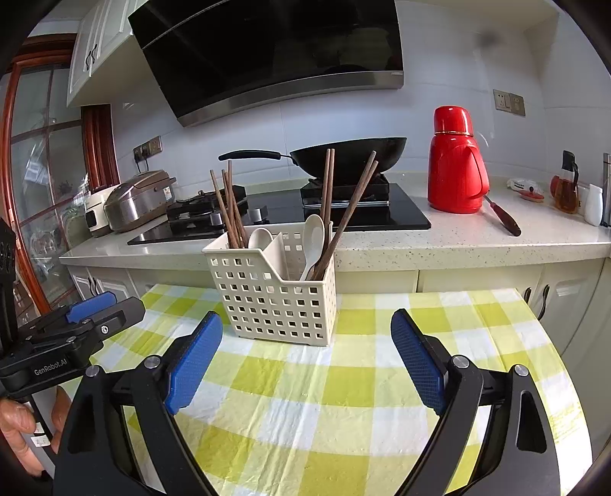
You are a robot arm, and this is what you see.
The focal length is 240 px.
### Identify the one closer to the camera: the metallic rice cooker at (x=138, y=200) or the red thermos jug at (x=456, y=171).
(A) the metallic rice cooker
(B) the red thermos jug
(B) the red thermos jug

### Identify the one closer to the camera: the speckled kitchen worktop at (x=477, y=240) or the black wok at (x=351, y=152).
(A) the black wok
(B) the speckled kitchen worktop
(B) the speckled kitchen worktop

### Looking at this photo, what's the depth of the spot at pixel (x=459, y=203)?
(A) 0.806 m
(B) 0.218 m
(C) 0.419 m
(C) 0.419 m

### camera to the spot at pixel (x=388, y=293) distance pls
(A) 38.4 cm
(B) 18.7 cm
(A) 38.4 cm

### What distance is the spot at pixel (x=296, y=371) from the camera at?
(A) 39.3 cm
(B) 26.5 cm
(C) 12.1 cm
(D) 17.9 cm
(B) 26.5 cm

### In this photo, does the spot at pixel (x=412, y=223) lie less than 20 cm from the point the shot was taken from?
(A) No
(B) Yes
(A) No

